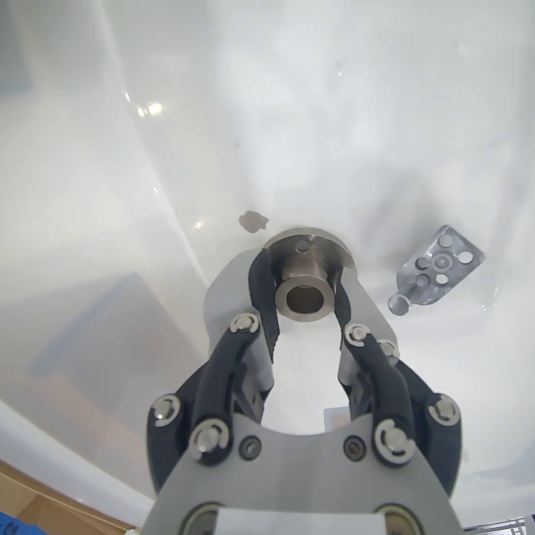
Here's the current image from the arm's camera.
(1) Camera distance of the small drilled bracket, in centimetres? A rough figure will do.
Solution: 12 cm
(2) Length of the small drilled bracket, in centimetres? A rough figure will do.
Solution: 5 cm
